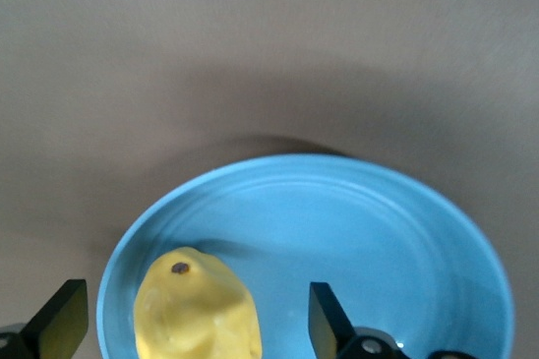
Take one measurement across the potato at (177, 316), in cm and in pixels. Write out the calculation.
True span ~ 5.2 cm
Endpoints: (134, 316), (257, 316)
Span in pixels = 257 - 134 = 123 px
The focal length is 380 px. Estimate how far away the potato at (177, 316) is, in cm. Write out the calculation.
Distance = focal length * true span / span in pixels = 380 * 5.2 / 123 = 16.1 cm
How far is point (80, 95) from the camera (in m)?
0.183
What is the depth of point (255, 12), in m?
0.166
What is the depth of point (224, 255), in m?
0.195
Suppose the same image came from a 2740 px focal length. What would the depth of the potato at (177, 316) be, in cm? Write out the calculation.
Distance = focal length * true span / span in pixels = 2740 * 5.2 / 123 = 115.8 cm
